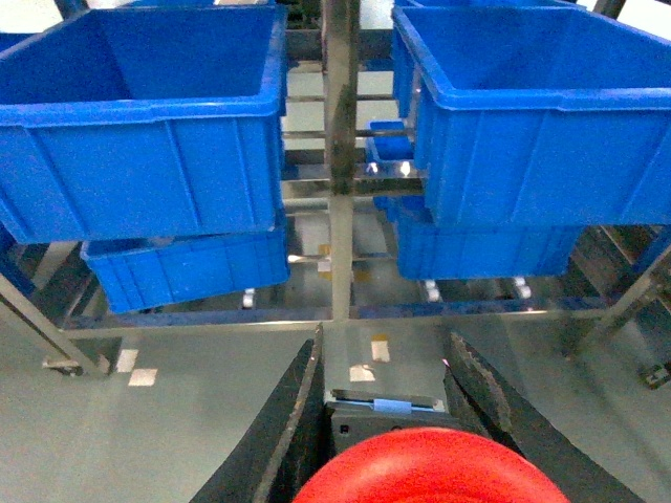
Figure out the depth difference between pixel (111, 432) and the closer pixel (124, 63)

About 0.235 metres.

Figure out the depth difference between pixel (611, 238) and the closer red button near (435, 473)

About 0.993 metres.

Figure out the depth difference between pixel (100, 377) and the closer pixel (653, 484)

About 0.178 metres.

